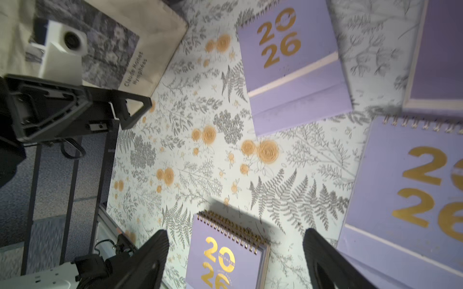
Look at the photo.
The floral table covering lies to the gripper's left.
